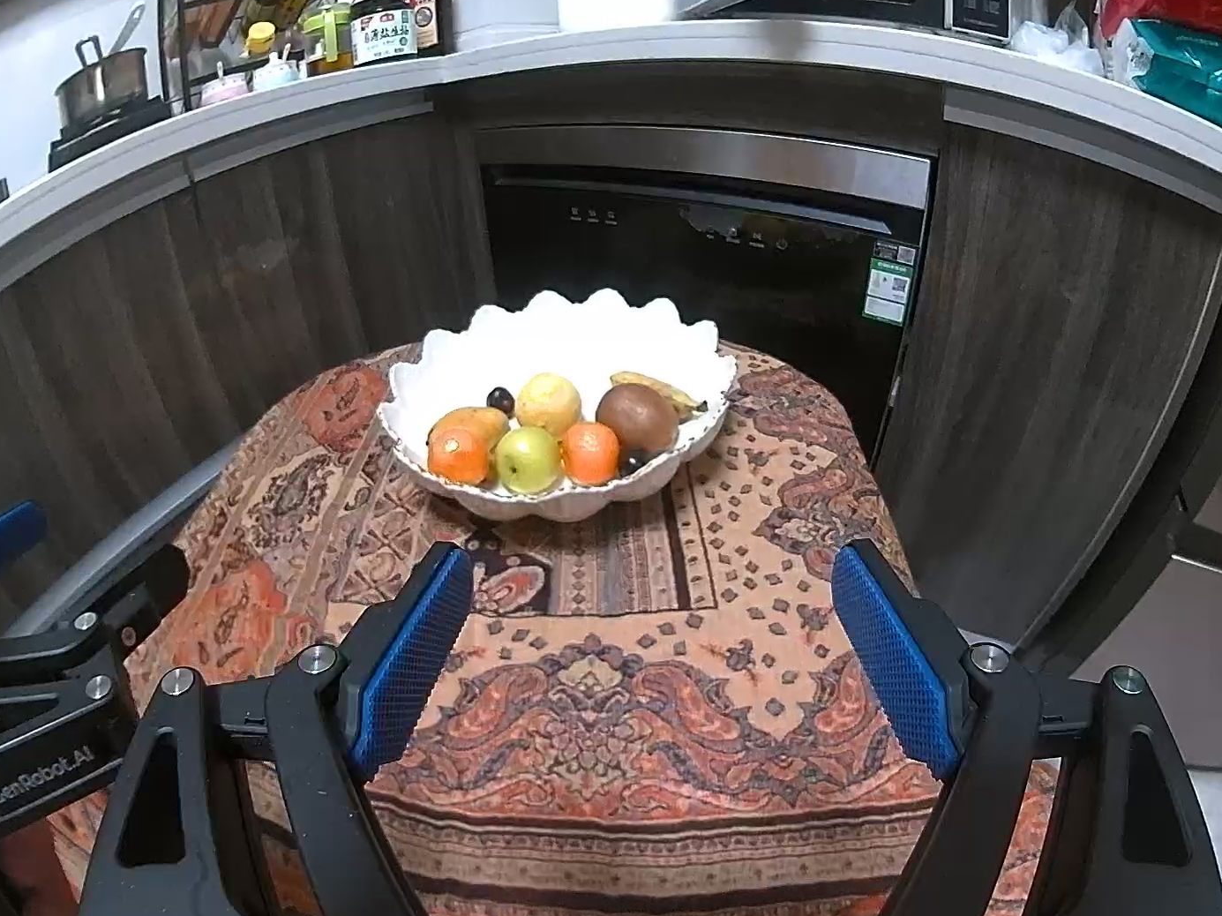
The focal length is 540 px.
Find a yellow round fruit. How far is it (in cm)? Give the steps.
Location: (547, 401)
Endpoints: (517, 393), (580, 413)
Span in the image = √((580 − 517)² + (413 − 393)²) = 66 px
True span ≈ 5.3 cm
Depth = focal length × true span / span in the image = 540 × 5.3 / 66 = 43.4 cm
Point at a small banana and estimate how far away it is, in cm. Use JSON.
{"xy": [685, 405], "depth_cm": 43.0}
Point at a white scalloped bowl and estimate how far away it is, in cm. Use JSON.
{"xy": [587, 341], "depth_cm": 52.4}
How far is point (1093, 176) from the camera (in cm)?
33.2
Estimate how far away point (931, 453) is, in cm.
56.8
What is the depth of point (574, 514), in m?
0.331
